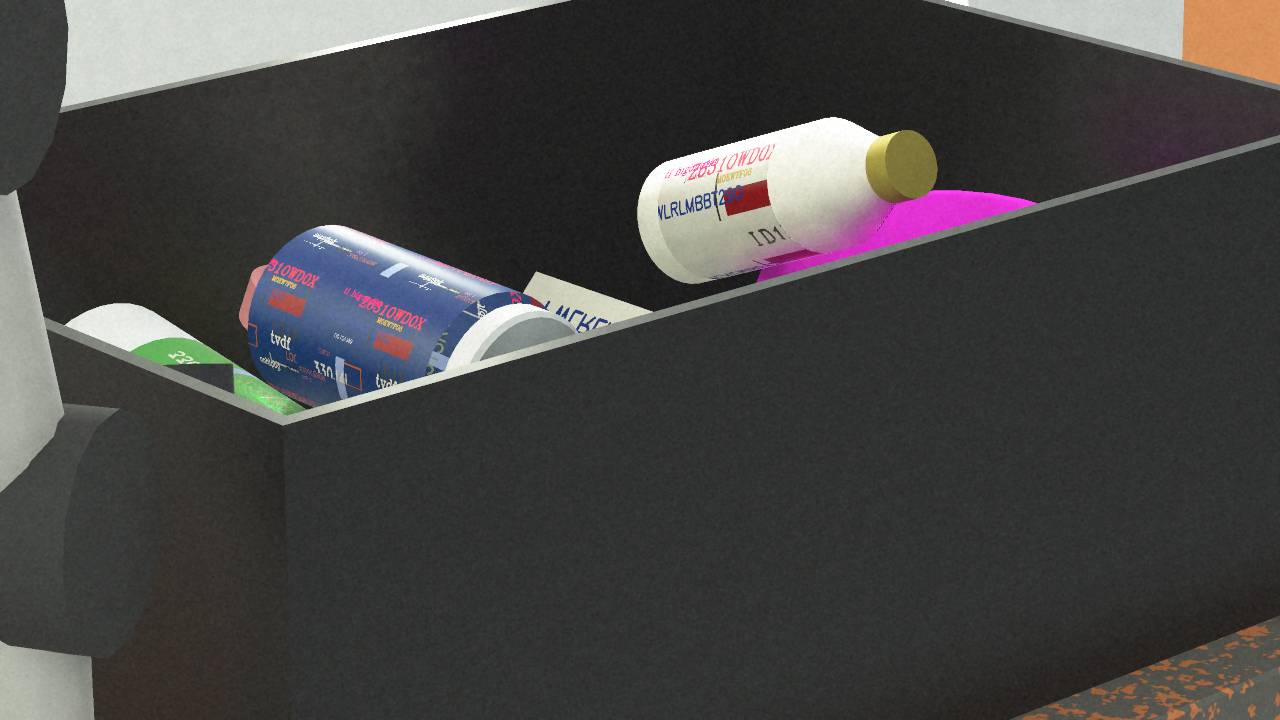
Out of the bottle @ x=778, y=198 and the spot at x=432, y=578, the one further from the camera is the bottle @ x=778, y=198.
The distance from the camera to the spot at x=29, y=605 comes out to 1.5 metres.
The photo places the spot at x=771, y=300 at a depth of 1.7 metres.
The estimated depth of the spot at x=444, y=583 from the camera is 1.6 metres.
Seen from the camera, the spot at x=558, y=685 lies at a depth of 1.7 metres.
